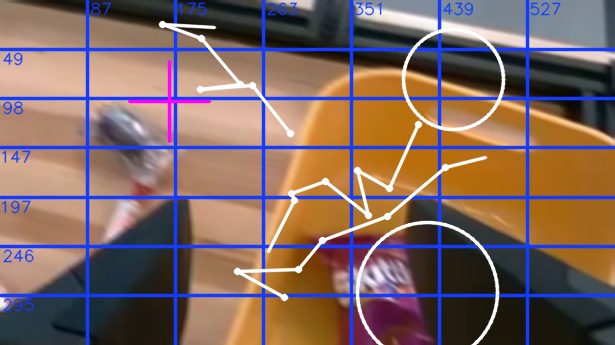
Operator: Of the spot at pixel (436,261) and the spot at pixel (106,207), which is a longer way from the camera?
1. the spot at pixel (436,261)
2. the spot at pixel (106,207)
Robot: 2
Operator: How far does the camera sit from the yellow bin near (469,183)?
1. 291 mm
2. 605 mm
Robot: 1
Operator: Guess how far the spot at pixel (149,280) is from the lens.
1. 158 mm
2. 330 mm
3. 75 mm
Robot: 3
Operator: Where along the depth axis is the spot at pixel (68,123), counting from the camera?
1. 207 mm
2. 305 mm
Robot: 2
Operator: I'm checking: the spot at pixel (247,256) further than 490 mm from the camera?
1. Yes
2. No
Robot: 2
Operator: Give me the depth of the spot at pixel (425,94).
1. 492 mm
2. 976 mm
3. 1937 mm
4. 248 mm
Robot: 4
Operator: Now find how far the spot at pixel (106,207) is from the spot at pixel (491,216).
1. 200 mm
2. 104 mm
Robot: 1
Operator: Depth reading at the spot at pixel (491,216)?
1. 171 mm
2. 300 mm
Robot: 2
